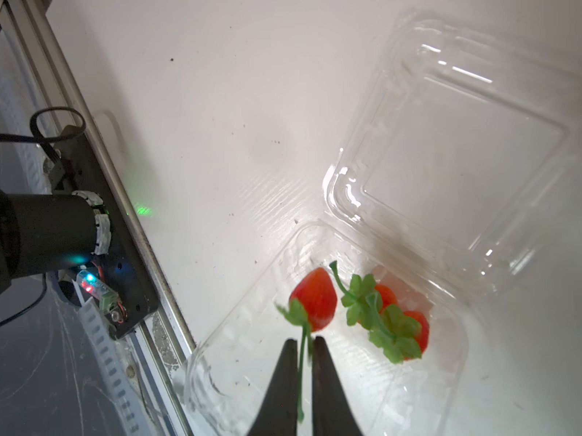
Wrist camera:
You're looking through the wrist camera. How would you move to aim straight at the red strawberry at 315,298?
0.8 cm to the right, then 0.8 cm up
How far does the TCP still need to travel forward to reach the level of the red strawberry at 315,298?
2.0 cm
